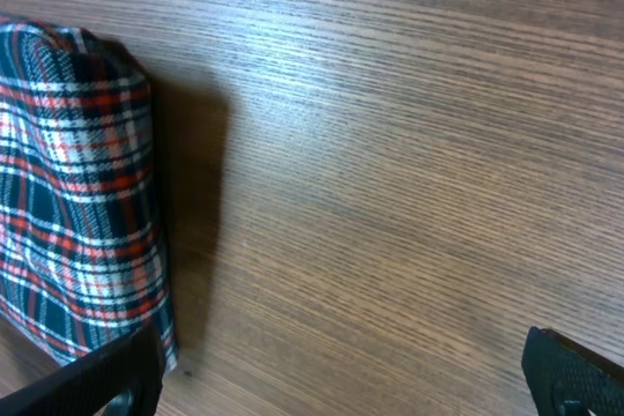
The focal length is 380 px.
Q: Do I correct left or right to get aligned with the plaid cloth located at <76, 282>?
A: Left.
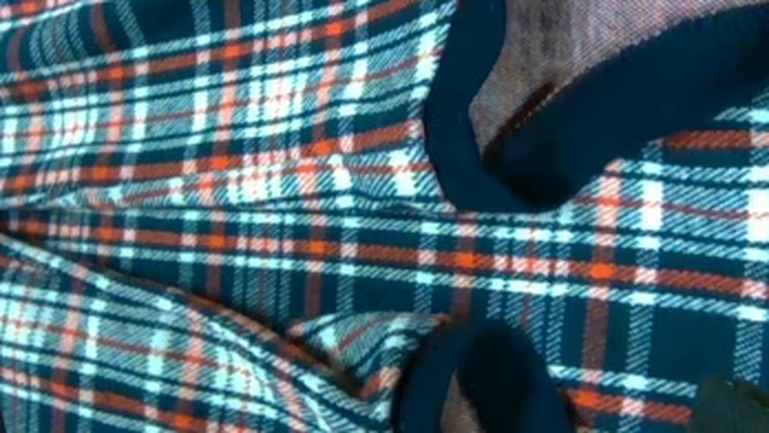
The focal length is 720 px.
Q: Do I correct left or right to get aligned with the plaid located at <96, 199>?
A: Left.
